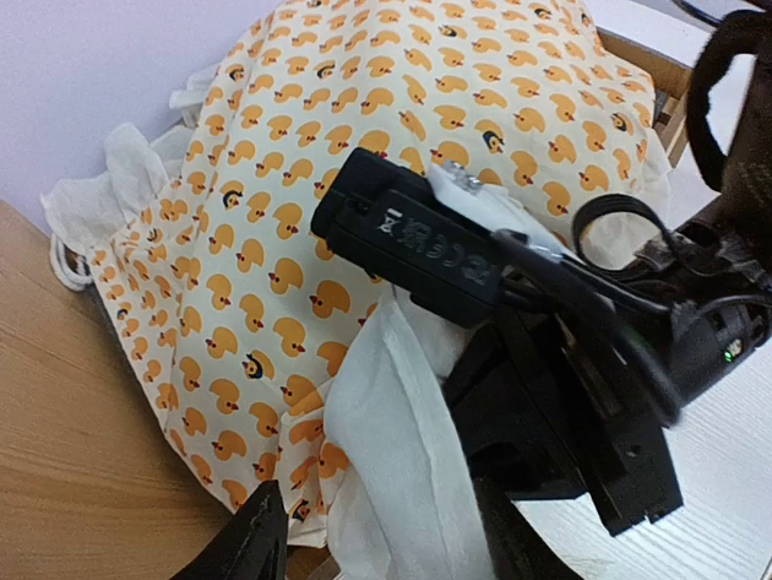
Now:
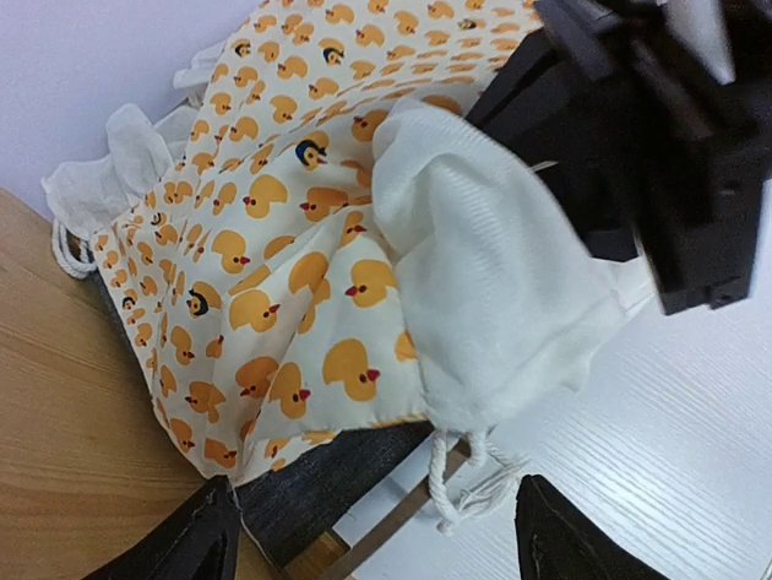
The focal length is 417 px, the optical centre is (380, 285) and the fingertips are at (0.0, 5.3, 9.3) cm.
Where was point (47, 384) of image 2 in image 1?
[42, 381]
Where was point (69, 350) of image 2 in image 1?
[64, 353]
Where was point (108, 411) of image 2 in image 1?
[100, 411]
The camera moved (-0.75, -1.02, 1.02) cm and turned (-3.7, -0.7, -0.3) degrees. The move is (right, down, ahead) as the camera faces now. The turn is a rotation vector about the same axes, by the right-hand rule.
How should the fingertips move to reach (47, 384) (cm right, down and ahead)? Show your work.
Same point in image 1: (42, 381)
Lens distortion: significant, but it mostly cancels in the depth
Without the rotation = (42, 381) rotated by (3.7, 0.7, 0.3) degrees = (54, 351)
Parallax in y = 351 - 384 = -33 px
Pixels from centre = 351 - 285 = 66 px
Depth = (focal length * move down - pixels from centre * move ahead) / parallax = (417 * (-1.02) - 66 * 1.02) / (-33) = (-425.34 - 67.32) / (-33) = -492.66 / (-33) = 14.9 cm
Right of the camera ~ -15.7 cm
Down from the camera ~ 4.6 cm
From the fingertips = (right, down, depth) - fingertips = (-15.7, 4.6, 14.9) - (0.0, 5.3, 9.3) = (-15.7, -0.7, 5.6) cm
Would closing now pinch that exact spot? no
